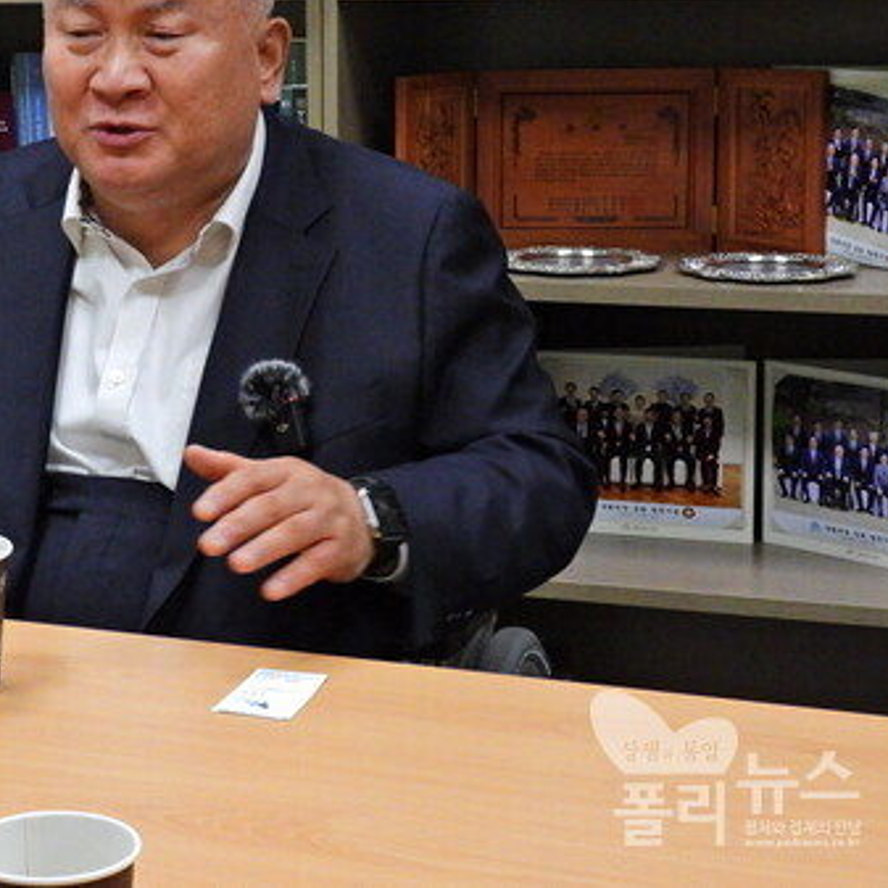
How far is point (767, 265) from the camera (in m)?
2.73
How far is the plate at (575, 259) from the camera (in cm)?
281.5
